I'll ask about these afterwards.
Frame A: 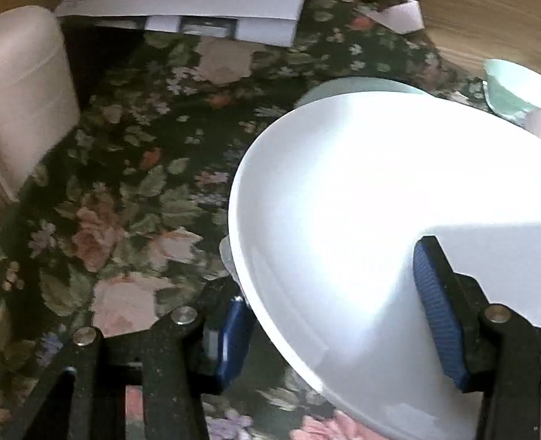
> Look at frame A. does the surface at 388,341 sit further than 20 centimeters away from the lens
No
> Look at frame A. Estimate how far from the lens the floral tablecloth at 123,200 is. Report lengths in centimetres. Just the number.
26.0
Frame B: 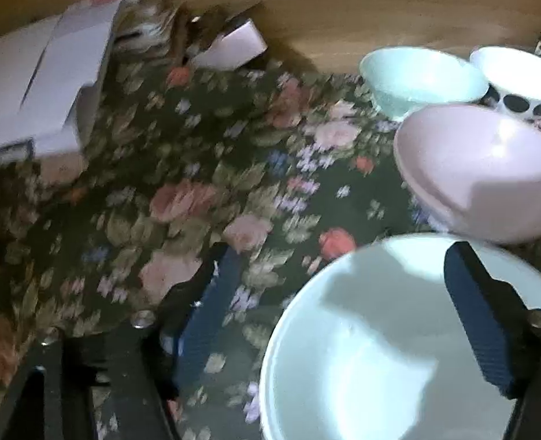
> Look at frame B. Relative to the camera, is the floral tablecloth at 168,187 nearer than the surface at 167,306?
No
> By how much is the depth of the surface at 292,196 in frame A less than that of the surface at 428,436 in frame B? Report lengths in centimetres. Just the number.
3.1
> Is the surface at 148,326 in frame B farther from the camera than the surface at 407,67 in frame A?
No
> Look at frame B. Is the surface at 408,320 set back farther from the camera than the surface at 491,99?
No
